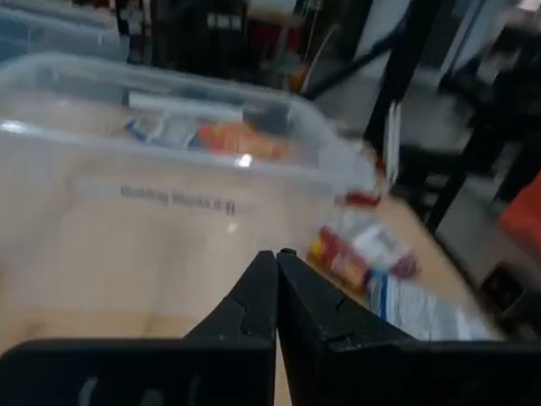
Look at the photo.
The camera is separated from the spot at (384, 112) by seventy-four centimetres.
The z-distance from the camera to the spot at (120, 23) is fifty centimetres.
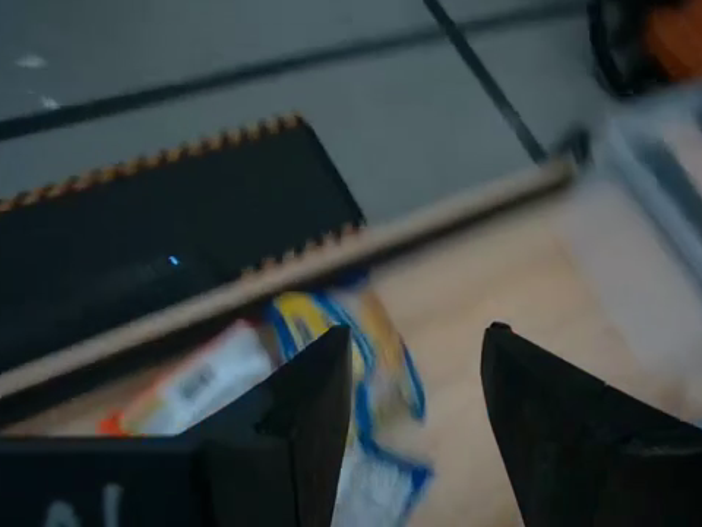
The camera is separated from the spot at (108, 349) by thirty-nine centimetres.
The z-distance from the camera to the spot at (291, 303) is forty centimetres.
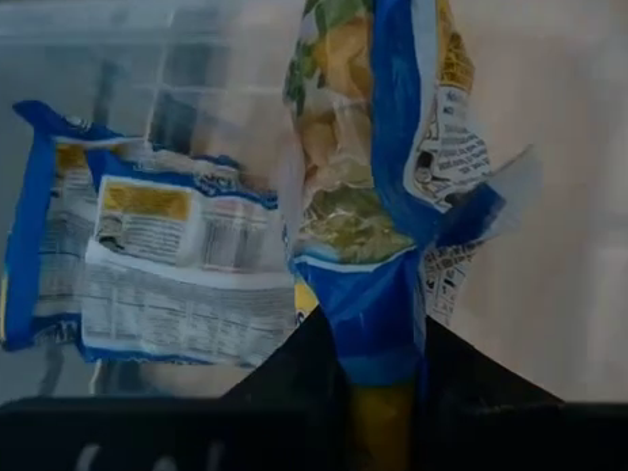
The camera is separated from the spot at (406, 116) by nine centimetres.
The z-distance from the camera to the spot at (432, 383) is seven centimetres.
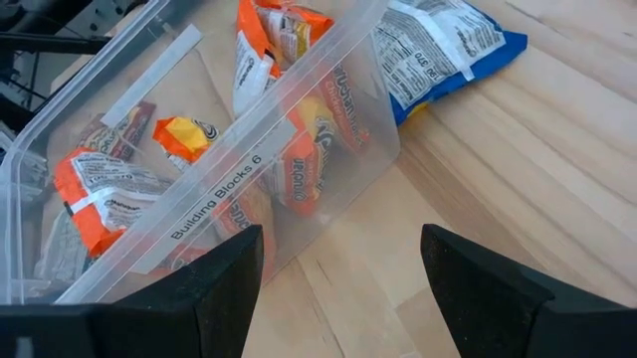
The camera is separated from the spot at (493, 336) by seven centimetres.
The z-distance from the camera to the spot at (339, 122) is twenty centimetres.
